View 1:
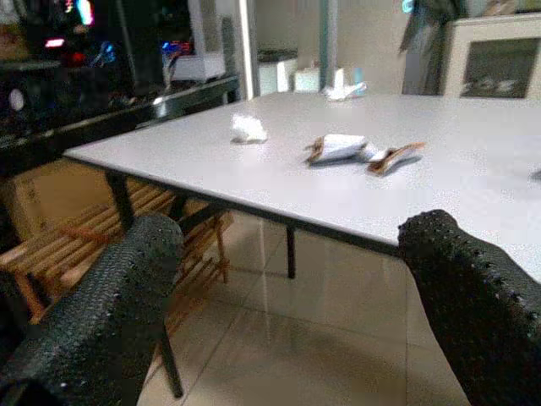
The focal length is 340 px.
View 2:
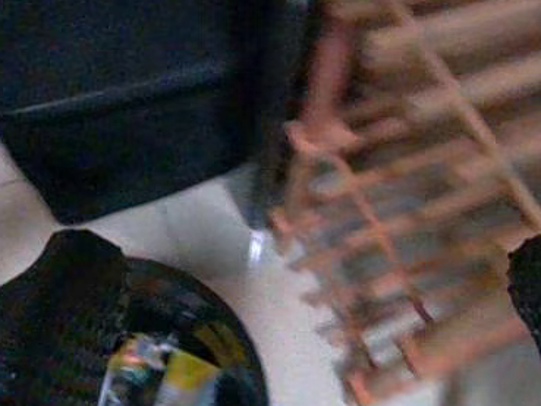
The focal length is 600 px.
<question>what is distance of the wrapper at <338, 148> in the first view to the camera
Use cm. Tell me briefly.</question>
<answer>Maybe 46.5 cm.</answer>
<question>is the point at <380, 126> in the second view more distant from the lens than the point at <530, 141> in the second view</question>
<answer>yep</answer>
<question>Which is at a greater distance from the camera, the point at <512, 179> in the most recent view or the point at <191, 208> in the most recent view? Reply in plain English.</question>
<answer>The point at <191, 208> in the most recent view, I'd say.</answer>
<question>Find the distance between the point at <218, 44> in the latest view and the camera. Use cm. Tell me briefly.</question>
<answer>Close to 57.0 cm.</answer>
